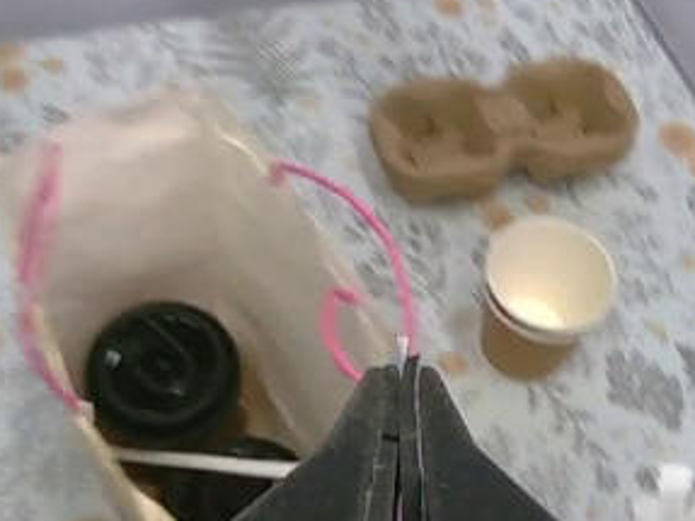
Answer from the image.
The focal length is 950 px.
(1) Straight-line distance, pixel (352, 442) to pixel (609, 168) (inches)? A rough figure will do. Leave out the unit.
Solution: 30
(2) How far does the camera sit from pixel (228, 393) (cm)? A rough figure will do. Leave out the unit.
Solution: 55
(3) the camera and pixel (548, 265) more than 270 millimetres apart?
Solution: yes
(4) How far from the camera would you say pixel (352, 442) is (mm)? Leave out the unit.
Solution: 108
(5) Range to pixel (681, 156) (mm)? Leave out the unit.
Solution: 832
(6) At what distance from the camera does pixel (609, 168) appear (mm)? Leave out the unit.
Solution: 818
